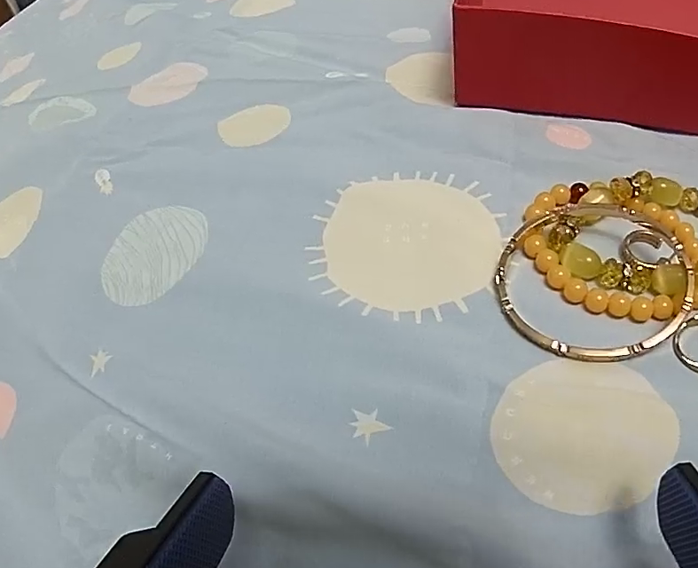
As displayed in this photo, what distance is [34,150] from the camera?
272 mm

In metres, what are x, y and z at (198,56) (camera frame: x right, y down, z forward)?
(-0.094, -0.135, 0.300)

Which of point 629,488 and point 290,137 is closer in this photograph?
point 629,488

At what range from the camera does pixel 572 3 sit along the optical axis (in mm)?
293

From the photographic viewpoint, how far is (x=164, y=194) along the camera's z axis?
8.66 inches

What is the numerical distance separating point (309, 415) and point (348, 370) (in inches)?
0.68

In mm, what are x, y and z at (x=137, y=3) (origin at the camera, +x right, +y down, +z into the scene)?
(-189, -237, 398)

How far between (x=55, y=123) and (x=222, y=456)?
24.8cm

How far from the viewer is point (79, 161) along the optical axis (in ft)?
0.82

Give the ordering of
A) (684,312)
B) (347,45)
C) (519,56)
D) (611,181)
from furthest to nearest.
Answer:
(347,45) > (519,56) > (611,181) > (684,312)

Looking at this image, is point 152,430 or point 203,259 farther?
point 203,259

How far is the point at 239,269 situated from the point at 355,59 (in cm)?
14.5

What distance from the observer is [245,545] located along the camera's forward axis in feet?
0.41

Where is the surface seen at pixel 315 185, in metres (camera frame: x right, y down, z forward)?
(-0.013, -0.038, 0.208)

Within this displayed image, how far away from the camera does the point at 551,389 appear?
0.14 metres

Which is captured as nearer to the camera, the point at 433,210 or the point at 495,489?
the point at 495,489

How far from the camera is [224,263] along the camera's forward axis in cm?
19.0

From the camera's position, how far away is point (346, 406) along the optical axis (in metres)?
0.15

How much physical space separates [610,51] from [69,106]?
299 mm

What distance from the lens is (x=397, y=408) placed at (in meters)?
0.14

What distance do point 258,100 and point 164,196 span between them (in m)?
0.07

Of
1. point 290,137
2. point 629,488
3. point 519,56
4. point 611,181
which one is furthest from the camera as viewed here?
point 290,137

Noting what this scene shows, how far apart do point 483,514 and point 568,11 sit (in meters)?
0.29
